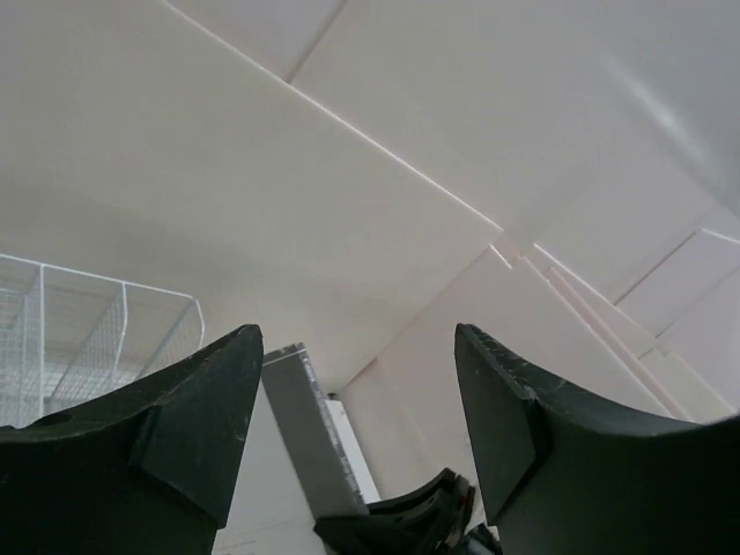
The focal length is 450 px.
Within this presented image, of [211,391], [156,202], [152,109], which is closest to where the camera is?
[211,391]

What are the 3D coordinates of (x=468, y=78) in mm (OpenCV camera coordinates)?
(143, -307, 672)

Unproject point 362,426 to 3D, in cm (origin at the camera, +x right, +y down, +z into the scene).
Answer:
(-2.5, 33.0, 105.2)

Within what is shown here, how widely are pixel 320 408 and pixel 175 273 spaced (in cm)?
40.6

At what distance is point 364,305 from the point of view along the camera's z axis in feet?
3.01

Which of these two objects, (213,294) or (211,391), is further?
(213,294)

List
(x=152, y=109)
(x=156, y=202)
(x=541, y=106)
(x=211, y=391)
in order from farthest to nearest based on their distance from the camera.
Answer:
(x=541, y=106)
(x=156, y=202)
(x=152, y=109)
(x=211, y=391)

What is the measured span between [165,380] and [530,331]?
0.82 metres

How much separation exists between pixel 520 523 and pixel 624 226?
1.20 metres

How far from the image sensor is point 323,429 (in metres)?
0.38

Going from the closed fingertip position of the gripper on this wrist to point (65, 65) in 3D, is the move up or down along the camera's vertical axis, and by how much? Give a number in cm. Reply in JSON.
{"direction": "up", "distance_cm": 23.0}

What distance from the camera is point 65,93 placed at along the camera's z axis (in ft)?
1.49

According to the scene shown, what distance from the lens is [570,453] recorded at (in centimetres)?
6.2

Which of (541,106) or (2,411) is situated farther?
(541,106)

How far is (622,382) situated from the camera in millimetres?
724

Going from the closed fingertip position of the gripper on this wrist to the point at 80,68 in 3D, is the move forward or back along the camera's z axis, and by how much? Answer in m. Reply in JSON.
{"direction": "forward", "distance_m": 0.296}

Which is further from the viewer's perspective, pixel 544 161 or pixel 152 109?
pixel 544 161

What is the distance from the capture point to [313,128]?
599 millimetres

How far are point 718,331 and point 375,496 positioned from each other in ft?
4.09

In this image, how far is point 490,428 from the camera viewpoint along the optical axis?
10.5 cm

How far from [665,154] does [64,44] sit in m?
1.08

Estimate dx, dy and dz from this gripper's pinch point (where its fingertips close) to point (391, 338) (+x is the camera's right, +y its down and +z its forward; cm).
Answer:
(4.8, 10.9, 89.8)

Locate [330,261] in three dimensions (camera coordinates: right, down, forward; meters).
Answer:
(-0.075, -0.038, 0.787)

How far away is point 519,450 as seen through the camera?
8.4 centimetres

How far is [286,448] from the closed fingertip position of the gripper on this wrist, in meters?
0.28

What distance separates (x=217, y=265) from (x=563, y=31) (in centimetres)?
63.6

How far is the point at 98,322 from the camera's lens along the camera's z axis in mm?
664
